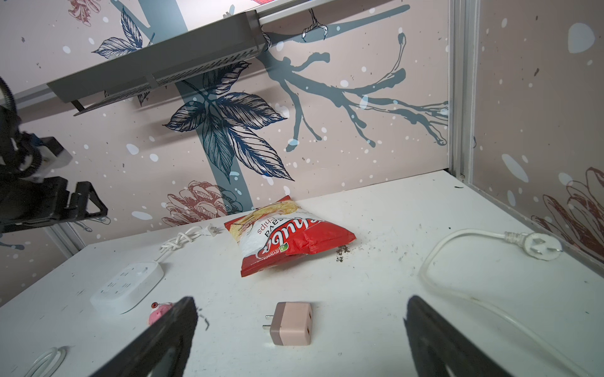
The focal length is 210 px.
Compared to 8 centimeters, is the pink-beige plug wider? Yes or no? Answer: no
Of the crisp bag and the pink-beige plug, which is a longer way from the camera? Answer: the crisp bag
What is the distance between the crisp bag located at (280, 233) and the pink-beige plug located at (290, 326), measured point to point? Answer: ~14.2 centimeters
